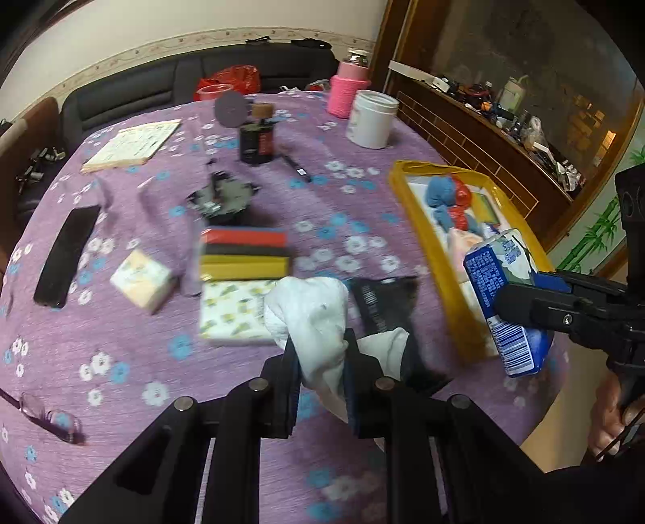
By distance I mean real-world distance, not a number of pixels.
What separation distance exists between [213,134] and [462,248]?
0.481m

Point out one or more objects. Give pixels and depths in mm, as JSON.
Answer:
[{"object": "yellow-rimmed tray", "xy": [419, 225], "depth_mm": 305}, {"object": "black packet", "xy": [381, 302], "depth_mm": 215}, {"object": "white jar", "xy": [373, 119], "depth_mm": 393}, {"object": "notebook", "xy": [131, 143], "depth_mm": 358}, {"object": "pink bottle", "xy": [346, 90], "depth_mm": 463}, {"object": "small tissue pack", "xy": [141, 280], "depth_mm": 195}]

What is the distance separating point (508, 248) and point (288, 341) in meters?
0.115

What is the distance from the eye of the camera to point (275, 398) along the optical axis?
7.5cm

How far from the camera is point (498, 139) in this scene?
2.227 feet

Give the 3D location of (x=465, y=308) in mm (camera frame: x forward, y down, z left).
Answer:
(222, 39, -147)

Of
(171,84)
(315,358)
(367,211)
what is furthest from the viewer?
(171,84)

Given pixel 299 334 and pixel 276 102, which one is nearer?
pixel 299 334

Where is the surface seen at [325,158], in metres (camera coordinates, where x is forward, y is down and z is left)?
(0.388, -0.191, -0.007)

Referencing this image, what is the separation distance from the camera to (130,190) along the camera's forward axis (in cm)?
28.4

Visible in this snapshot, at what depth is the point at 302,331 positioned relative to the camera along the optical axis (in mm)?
98

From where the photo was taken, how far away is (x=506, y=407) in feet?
0.635

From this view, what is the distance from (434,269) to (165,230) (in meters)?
0.328

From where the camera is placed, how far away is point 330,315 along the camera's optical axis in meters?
0.103

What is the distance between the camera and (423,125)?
3.328ft

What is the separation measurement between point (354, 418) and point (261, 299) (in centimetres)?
15.0

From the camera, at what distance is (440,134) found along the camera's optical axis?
934 millimetres

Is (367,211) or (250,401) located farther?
(367,211)
